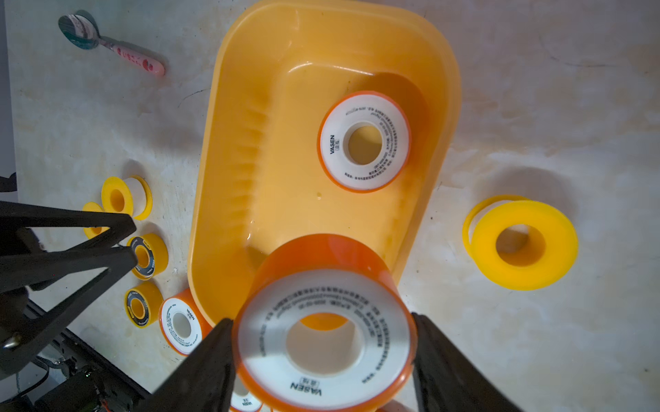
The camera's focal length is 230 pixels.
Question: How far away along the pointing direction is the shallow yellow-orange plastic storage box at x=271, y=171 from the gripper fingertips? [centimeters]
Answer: 15.8

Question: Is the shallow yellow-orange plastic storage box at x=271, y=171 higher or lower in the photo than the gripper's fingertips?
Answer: higher

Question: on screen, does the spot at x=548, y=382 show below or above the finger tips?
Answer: below

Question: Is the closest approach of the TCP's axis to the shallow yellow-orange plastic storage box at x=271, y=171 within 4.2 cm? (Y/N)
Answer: N

